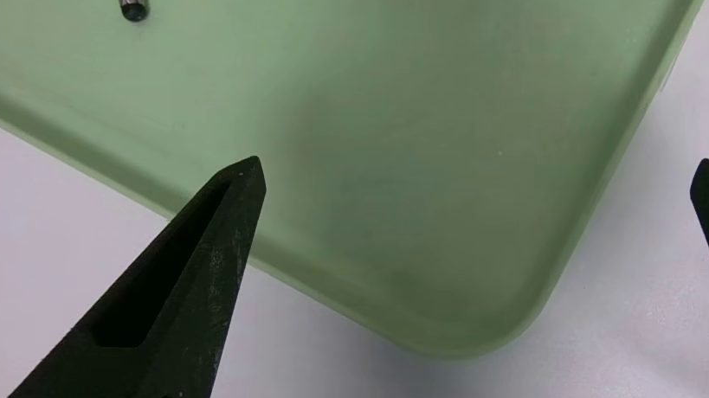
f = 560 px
Query: What's the camera's distance to pixel 544,373 in millimeters?
Result: 181
Query: Which is closer: pixel 590,197, pixel 66,166?
Result: pixel 590,197
Query: What is the depth value of pixel 166,173 in millimeters?
Result: 213
Query: Please determine whether pixel 16,331 is closer to the camera than pixel 399,379.
Result: no
Query: How far back from the lens is pixel 112,8 in millimeters?
Result: 218
